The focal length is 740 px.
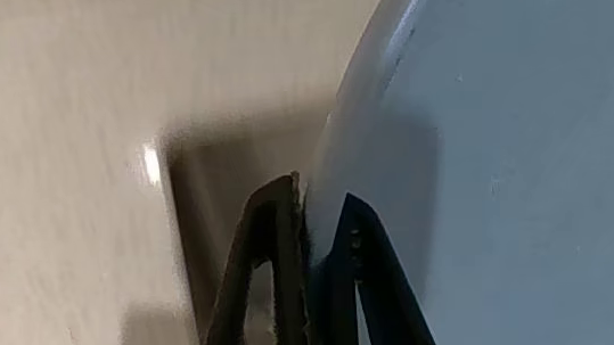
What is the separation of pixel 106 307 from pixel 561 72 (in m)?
0.19

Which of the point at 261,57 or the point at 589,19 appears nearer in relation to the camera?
the point at 589,19

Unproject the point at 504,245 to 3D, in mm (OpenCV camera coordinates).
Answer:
(40, 15, 156)

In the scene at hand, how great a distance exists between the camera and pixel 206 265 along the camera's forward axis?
29.1 cm

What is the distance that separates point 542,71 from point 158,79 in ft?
0.74

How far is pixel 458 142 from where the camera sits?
139 millimetres

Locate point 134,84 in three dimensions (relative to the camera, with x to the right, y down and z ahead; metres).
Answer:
(-0.079, -0.040, 0.337)

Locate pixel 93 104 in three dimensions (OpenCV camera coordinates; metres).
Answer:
(-0.097, -0.031, 0.330)

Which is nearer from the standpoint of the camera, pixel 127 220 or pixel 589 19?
pixel 589 19

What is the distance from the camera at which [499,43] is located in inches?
5.28

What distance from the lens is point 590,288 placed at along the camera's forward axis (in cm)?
17.5

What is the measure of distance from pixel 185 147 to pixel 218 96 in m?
0.03

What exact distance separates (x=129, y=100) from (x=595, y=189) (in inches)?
8.76

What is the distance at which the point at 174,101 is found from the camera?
1.090 ft

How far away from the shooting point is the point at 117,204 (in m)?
0.30

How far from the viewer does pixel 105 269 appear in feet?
0.94

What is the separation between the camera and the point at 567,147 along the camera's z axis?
154mm

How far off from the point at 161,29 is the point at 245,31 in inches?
1.59

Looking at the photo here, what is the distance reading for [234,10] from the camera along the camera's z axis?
1.197 ft
